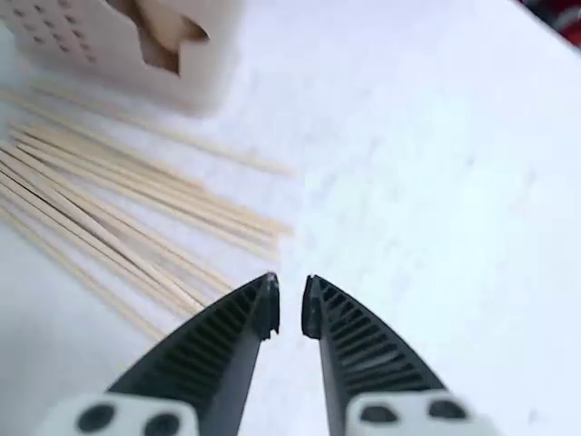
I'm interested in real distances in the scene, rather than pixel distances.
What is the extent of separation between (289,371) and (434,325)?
135mm

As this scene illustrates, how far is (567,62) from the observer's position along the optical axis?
446 mm

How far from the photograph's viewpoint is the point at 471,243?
38.1 centimetres

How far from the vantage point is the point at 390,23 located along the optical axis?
1.274 ft

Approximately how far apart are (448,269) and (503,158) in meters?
0.127

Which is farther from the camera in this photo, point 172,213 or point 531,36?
point 531,36

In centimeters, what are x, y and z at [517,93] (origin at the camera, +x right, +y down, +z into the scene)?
(23.5, -12.0, 41.9)

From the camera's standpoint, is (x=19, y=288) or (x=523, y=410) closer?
(x=19, y=288)

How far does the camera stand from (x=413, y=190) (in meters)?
0.371

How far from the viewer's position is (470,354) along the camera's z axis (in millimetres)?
366

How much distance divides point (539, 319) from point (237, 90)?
0.349 meters

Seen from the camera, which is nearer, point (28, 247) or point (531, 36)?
point (28, 247)

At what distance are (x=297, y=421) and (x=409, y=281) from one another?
0.147 meters

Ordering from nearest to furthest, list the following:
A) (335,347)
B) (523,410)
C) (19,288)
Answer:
(335,347)
(19,288)
(523,410)

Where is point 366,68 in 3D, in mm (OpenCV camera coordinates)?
(73, -130, 374)

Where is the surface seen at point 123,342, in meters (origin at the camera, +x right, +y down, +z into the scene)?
(-0.111, 0.090, 0.285)

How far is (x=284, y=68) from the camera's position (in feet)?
1.152

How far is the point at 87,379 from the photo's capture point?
10.84 inches

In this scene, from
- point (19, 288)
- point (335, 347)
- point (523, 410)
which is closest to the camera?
point (335, 347)

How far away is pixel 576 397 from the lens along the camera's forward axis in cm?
39.4

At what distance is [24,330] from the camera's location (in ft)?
0.880

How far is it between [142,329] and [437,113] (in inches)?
12.44

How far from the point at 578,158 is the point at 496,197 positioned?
0.119m
